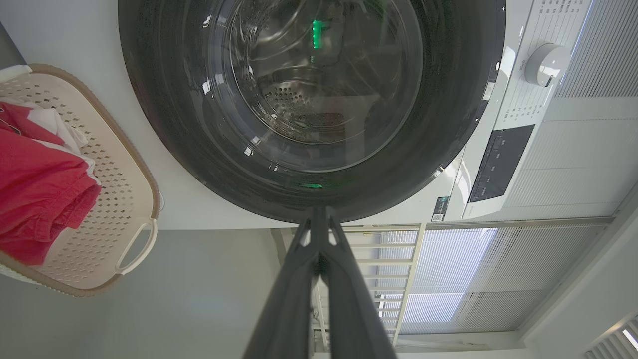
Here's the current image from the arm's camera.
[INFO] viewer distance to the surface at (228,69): 37 cm
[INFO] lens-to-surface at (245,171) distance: 40 cm
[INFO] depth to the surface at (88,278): 34 cm
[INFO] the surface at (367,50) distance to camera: 36 cm
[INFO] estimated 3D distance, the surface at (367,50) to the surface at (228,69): 21 cm
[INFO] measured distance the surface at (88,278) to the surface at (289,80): 42 cm
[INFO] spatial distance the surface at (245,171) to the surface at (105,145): 23 cm
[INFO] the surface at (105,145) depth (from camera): 39 cm
